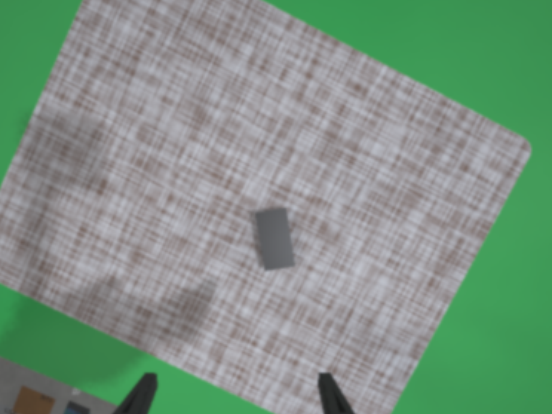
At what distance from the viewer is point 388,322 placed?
40.5 cm

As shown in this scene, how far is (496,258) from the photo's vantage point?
41.5 centimetres

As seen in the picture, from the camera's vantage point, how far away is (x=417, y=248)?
409 millimetres

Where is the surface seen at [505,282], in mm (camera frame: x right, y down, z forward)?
(217, 75, 414)

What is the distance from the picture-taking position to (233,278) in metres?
0.398

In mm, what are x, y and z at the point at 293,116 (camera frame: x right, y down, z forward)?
(14, -80, 407)

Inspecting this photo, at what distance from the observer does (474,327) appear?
0.411 m

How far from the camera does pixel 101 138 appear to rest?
15.59 inches

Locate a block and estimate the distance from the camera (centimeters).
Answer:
(275, 239), 37.8 centimeters

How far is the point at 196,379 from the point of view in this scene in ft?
1.295

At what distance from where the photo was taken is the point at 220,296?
0.397 metres
